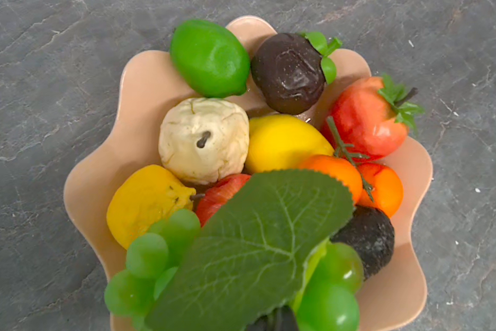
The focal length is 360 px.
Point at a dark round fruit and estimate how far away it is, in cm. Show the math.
Position in the image: (287, 74)
Edges: (270, 37), (311, 108)
Apparent size = √((311 − 270)² + (108 − 37)²) = 82 px
True size ≈ 5.9 cm
Distance = focal length × true size / apparent size = 360 × 5.9 / 82 = 25.9 cm
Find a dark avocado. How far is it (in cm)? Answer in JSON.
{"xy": [367, 241], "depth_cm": 22.5}
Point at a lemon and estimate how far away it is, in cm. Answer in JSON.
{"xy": [281, 143], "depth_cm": 26.1}
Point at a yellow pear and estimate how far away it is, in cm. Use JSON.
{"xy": [144, 202], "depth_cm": 21.5}
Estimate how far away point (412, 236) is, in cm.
31.9
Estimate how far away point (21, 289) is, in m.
0.252
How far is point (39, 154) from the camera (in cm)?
29.0
